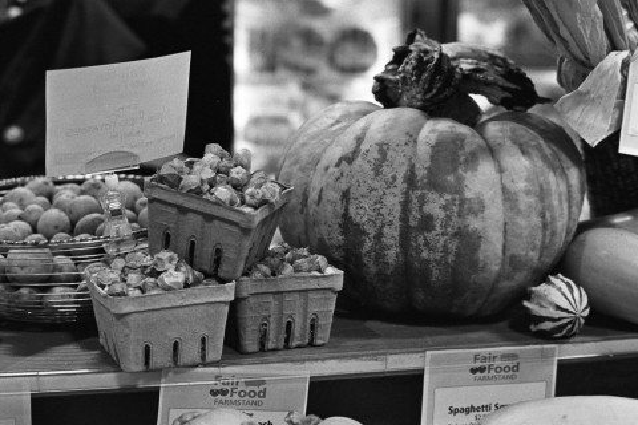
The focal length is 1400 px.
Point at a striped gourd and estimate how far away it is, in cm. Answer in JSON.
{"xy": [557, 307], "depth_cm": 121.2}
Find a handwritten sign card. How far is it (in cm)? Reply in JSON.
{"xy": [116, 114], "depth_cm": 118.7}
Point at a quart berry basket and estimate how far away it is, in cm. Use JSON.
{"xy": [164, 326], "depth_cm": 108.5}
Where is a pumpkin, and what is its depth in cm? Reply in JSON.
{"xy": [432, 197], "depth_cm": 121.2}
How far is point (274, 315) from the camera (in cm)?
113.8
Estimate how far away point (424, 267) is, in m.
1.227
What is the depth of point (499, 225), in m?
1.222
